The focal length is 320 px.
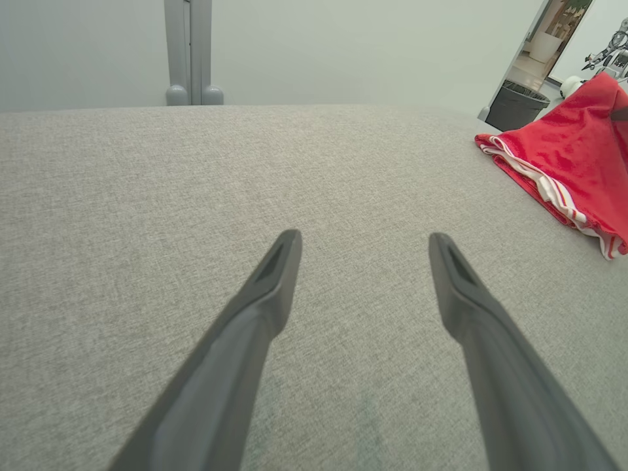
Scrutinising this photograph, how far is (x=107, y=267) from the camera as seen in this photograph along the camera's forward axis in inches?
7.09

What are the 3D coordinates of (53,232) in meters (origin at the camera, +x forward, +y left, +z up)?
(0.190, 0.144, 0.002)

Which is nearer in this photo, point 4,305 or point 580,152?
point 4,305

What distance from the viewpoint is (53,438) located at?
4.99 inches

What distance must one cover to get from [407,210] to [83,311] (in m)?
0.226

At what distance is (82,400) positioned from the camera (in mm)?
137

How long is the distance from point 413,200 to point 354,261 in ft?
0.342

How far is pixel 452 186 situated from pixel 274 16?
1.858 feet

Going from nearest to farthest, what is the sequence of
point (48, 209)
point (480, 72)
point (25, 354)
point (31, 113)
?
point (25, 354) < point (48, 209) < point (31, 113) < point (480, 72)

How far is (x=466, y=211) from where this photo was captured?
0.953 feet

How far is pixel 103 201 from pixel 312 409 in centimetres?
17.8

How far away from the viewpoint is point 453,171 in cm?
34.6

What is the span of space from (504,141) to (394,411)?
39.2 cm

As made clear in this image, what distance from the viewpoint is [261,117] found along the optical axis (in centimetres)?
35.7

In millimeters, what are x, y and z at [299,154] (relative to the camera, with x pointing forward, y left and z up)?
(300, 12, 76)

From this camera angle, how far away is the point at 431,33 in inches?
32.48

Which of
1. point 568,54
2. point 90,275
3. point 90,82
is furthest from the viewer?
point 568,54

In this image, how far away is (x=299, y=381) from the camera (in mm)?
157

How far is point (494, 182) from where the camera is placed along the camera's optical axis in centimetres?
35.1

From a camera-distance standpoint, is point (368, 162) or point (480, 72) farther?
point (480, 72)

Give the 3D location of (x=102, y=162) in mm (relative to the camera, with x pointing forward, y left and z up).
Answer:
(242, 150, 53)

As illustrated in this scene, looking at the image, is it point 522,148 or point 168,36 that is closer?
point 522,148

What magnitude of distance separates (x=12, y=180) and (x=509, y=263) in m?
0.361
